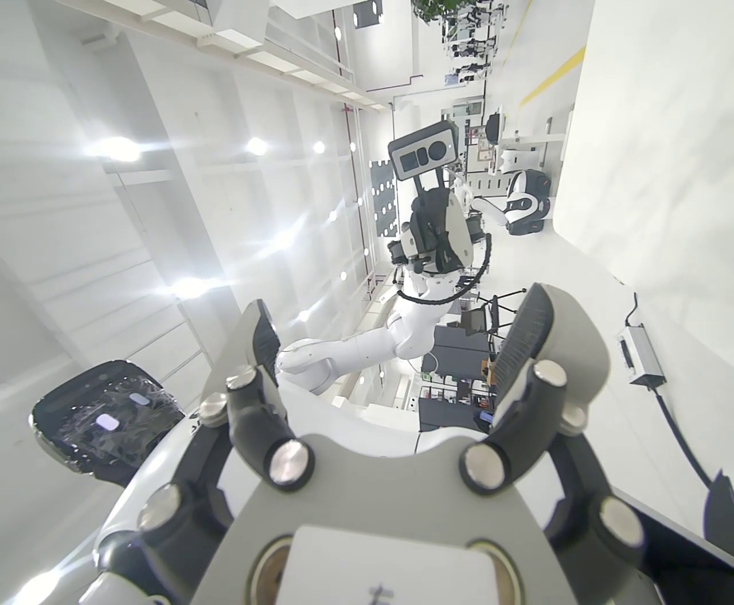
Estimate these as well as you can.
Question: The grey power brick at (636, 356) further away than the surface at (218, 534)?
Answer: Yes

